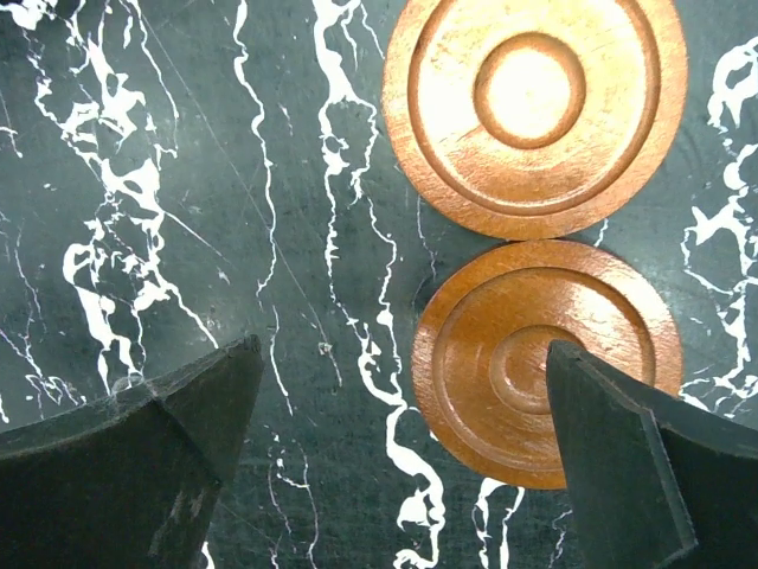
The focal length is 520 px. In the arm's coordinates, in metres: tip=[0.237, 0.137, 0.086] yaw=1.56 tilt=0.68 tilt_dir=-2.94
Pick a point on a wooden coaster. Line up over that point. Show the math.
Wooden coaster: at (545, 291)
Where the gripper would land: (430, 300)
Error right in the picture ≈ 0.046 m
Error up in the picture ≈ 0.004 m
Picture right, in the arm's axes = (cos(yaw), sin(yaw)) = (cos(1.56), sin(1.56)) = (0.011, 1.000)
Picture up, in the arm's axes = (-sin(yaw), cos(yaw)) = (-1.000, 0.011)
Move = error right × picture right + error up × picture up = 0.046 × (0.011, 1.000) + 0.004 × (-1.000, 0.011) = (-0.003, 0.046) m
Goal = tip + move = (0.237, 0.137) + (-0.003, 0.046) = (0.234, 0.183) m
Length of the move = √((-0.003)² + 0.046²) = 0.046 m
Lined up already (within 0.02 m)? 0.046 ≥ 0.02, so no
